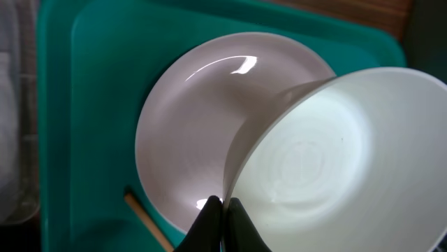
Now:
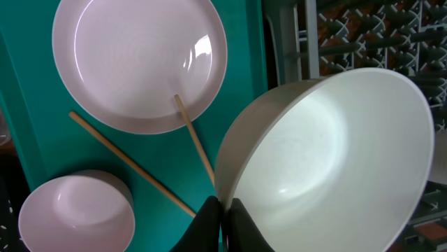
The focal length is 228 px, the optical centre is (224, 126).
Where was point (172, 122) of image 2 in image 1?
hidden
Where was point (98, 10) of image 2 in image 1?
[205, 79]
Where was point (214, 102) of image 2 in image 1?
hidden
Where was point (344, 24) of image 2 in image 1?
out of view
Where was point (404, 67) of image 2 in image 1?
out of view
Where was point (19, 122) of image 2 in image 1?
[56, 196]
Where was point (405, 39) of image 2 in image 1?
out of view
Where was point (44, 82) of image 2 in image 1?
[104, 148]
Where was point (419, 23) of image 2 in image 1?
out of view
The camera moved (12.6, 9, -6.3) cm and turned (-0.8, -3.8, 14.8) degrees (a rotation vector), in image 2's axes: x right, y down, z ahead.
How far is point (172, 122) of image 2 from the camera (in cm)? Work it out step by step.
Match in image 1: hidden, so can't triangulate
Depth ≈ 28.1 cm
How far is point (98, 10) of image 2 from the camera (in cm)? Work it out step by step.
Match in image 1: (205, 79)
Lens distortion: small
Without the rotation = (205, 79) rotated by (0.8, 3.8, -14.8) degrees = (208, 80)
Parallax in x = 208 - 98 = 110 px
Pixels from centre = 208 - 224 = -16 px
Depth = (focal length * move right - pixels from centre * move ahead) / parallax = (228 * 12.6 - (-16) * (-6.3)) / 110 = (2872.8 - 100.8) / 110 = 2772 / 110 = 25.2 cm
